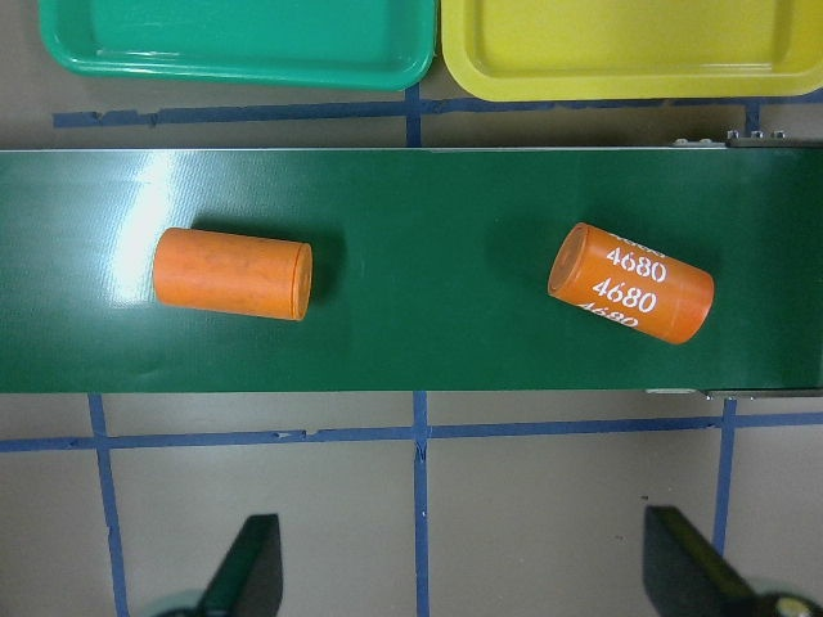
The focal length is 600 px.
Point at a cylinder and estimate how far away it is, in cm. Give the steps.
Location: (624, 282)
Edge pixels: (557, 256), (707, 314)
Size in the image = sqrt((707 - 557)^2 + (314 - 256)^2) = 161 px
True size: about 8.9 cm
Distance from the camera = focal length * true size / size in the image = 600 * 8.9 / 161 = 33.2 cm
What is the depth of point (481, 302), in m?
0.367
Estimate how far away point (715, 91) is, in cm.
38.2
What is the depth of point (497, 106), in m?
0.411
